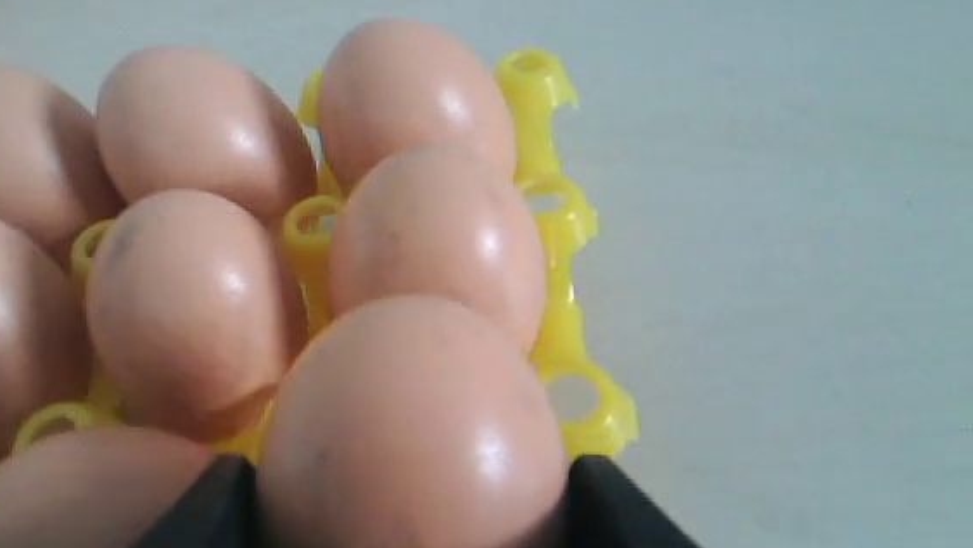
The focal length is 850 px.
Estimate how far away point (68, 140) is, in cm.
18.9
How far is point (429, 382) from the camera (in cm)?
10.1
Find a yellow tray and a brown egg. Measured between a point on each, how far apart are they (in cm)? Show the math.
Yellow tray: at (562, 337), depth ≈ 16.3 cm
Brown egg: at (412, 415), depth ≈ 9.9 cm
Offset across the image ≈ 2.9 cm
Depth offset = 16.3 - 9.9 = 6.4 cm
Straight-line distance = √(offset across the image² + depth offset²) = √(2.9² + 6.4²) = 7.0 cm
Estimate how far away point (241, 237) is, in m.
0.157
